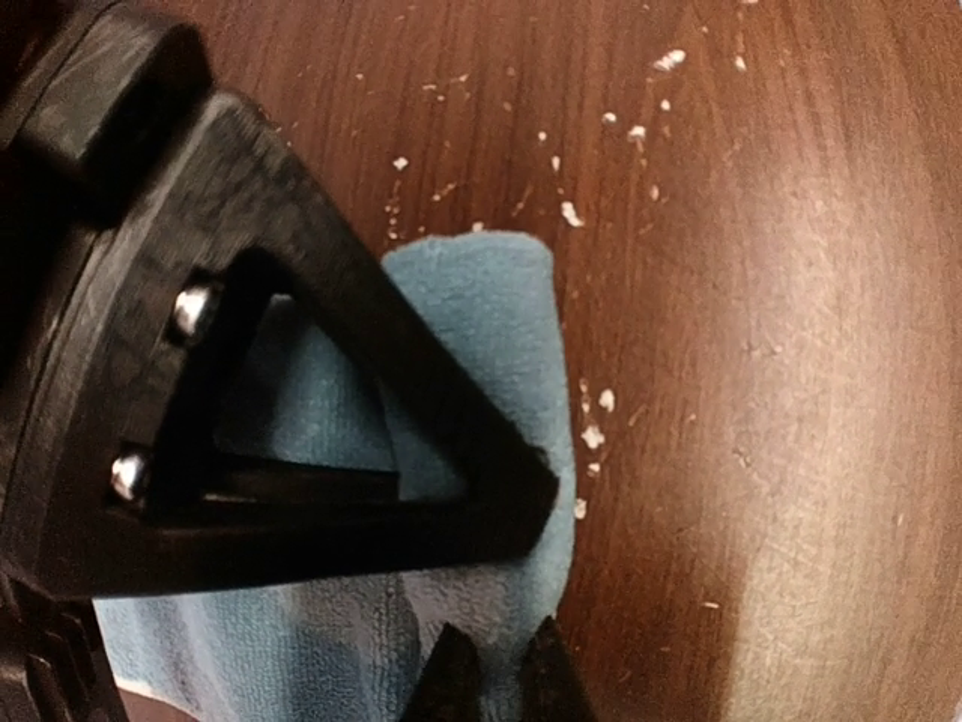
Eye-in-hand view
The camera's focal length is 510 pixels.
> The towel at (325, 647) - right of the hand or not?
no
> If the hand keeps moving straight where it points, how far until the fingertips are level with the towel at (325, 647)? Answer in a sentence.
Counting only the direction the gripper points, the towel at (325, 647) is ahead of the jaw tips by 6 mm.
